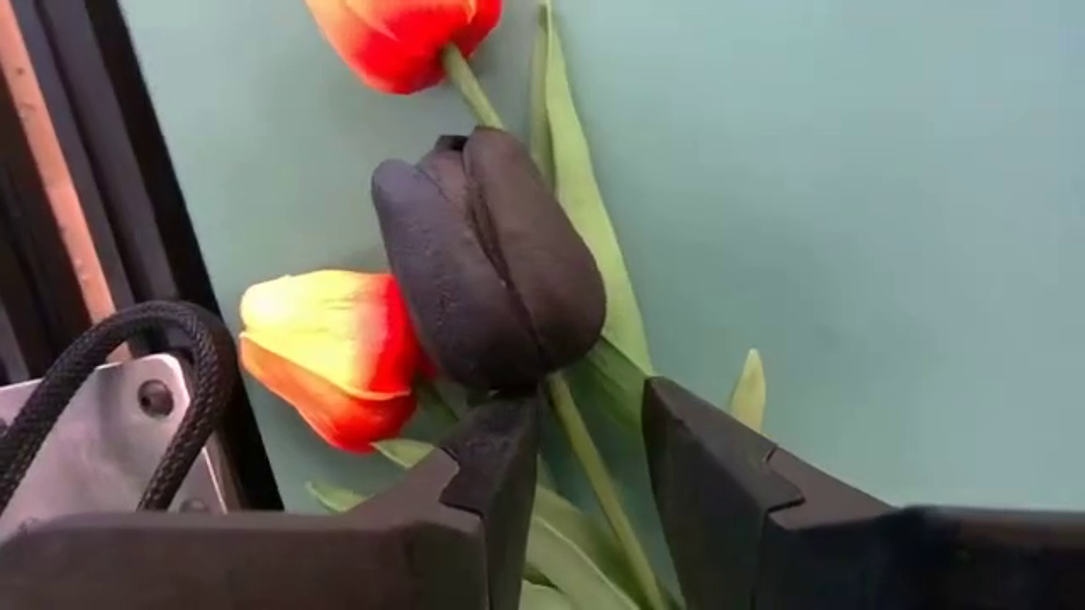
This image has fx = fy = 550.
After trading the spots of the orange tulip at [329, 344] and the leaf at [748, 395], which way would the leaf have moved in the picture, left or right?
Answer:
left
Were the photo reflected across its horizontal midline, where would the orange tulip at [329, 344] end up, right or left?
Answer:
left
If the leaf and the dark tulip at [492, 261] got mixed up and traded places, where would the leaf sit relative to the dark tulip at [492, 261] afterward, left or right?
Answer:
left
